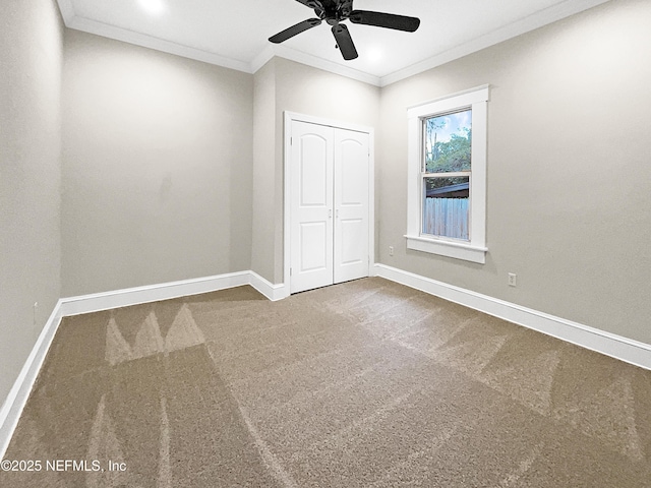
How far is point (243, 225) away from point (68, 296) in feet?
6.42

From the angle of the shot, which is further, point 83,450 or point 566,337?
point 566,337

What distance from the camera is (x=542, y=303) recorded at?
3008mm

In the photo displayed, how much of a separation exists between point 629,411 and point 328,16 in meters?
3.24

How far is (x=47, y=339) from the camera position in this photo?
254cm

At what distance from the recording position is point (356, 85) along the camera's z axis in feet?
14.4

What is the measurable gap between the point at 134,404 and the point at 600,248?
138 inches

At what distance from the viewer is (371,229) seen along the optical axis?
15.4ft

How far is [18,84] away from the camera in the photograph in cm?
191

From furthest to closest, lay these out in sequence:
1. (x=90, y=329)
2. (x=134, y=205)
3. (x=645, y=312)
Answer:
(x=134, y=205) > (x=90, y=329) > (x=645, y=312)

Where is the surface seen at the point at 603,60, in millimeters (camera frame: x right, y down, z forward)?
(2179, -1438, 2568)

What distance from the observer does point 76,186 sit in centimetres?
319

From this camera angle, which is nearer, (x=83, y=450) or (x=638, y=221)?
(x=83, y=450)

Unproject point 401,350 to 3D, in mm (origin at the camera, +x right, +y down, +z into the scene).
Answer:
(605, 849, 2619)

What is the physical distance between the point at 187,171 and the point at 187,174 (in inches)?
1.4

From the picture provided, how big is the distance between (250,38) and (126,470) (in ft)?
12.3

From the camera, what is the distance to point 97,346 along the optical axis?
261 cm

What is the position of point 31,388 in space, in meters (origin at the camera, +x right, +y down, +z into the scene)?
(-1.81, 0.89, 2.01)

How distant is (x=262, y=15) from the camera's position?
3.01 m

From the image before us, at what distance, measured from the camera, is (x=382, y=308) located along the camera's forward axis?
3.55m

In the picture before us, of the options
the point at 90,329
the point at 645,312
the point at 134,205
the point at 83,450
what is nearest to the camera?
the point at 83,450

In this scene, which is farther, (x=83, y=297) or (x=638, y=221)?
(x=83, y=297)

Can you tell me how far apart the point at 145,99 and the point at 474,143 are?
11.6 ft
